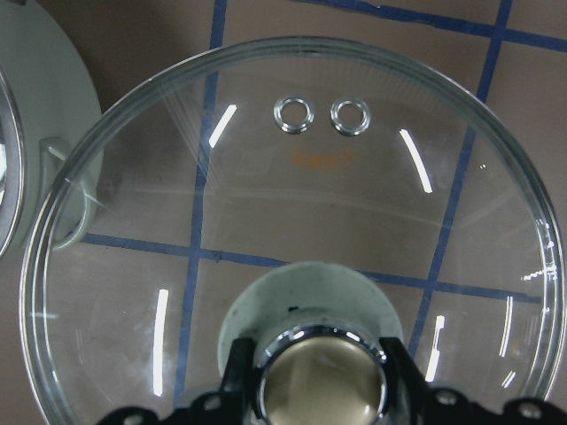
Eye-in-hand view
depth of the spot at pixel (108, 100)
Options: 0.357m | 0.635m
0.357m
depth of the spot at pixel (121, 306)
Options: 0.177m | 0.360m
0.360m
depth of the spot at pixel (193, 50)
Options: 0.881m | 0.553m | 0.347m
0.347m
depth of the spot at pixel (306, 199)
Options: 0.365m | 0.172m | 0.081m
0.365m
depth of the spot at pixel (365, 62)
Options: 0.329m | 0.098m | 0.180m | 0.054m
0.180m
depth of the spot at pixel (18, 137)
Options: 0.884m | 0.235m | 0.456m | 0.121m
0.235m
